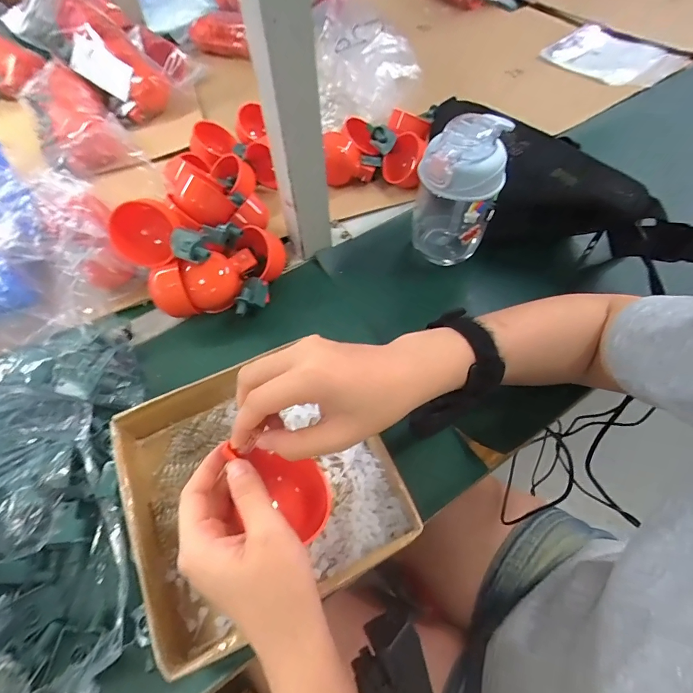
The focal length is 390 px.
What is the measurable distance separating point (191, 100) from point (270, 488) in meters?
0.653

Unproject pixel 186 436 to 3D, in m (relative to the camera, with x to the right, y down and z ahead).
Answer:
(-0.137, 0.078, 0.336)

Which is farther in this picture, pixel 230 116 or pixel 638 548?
pixel 230 116

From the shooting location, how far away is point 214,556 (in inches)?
8.52

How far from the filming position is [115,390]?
36.6 cm

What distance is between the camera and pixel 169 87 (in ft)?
2.023

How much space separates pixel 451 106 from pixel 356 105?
136mm

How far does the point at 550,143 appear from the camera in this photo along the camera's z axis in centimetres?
46.0

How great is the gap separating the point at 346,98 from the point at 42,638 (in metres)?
0.658

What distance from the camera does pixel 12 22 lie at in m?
0.623

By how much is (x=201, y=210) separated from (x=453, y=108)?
0.367m

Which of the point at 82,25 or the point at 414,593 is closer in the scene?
the point at 414,593

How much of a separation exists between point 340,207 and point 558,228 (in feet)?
0.914

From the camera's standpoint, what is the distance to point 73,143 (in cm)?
54.7

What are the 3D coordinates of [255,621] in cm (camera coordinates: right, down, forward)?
(-4.8, 14.6, 20.7)

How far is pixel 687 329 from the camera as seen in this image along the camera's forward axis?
254mm

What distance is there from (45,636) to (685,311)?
1.584 feet

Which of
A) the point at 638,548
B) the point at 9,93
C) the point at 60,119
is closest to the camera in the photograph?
the point at 638,548

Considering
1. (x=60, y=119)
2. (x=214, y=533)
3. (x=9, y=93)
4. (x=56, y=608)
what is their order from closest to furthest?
(x=214, y=533), (x=56, y=608), (x=60, y=119), (x=9, y=93)

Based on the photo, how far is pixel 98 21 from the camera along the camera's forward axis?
0.582m

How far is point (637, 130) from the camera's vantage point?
25.48 inches

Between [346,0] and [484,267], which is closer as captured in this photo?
[484,267]

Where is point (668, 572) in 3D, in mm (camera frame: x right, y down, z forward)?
(185, 130, 225)
